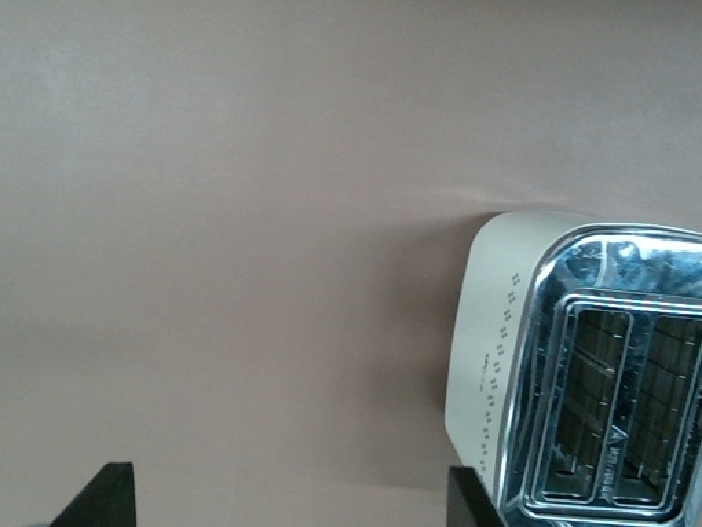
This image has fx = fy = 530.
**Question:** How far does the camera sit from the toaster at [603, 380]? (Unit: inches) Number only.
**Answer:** 14.5

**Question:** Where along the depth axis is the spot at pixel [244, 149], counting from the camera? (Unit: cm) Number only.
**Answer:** 49.7

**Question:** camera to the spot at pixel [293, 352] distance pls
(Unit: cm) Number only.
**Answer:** 53.0

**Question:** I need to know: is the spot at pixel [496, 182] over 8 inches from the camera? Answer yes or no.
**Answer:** Yes.

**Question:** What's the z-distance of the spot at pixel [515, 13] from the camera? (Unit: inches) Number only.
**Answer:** 19.4

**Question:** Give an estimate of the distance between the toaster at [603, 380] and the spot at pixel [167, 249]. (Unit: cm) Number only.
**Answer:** 38.9

